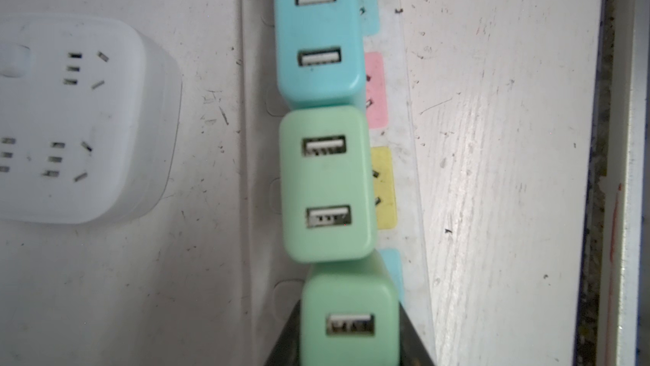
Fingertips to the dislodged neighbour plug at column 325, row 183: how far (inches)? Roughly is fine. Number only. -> 2
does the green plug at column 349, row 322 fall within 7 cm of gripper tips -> Yes
